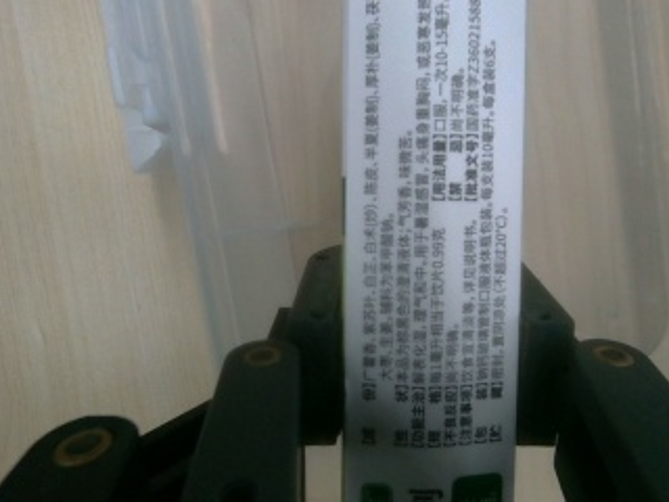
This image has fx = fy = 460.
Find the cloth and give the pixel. Not visible.
